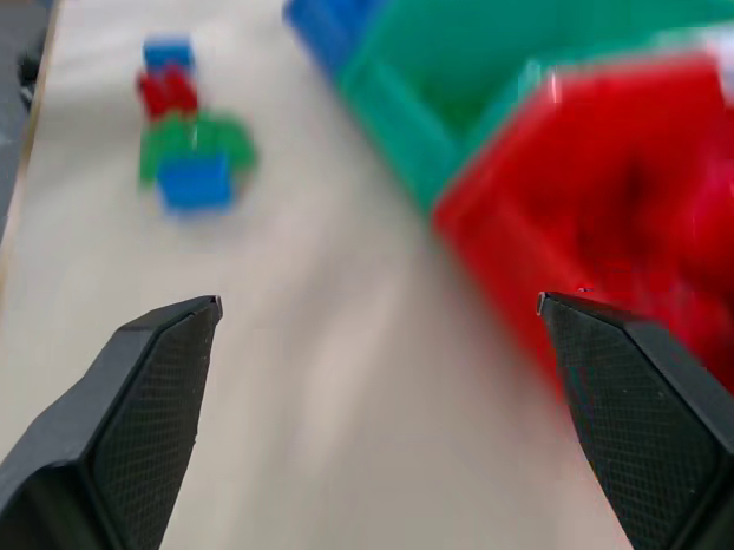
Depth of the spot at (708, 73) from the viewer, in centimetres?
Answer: 16.9cm
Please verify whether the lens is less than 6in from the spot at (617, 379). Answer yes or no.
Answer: yes
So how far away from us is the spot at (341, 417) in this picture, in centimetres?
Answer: 15.9cm
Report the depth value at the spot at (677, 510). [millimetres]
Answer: 62mm
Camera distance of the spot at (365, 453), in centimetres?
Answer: 15.1cm
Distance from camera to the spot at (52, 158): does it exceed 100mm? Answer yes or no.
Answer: yes
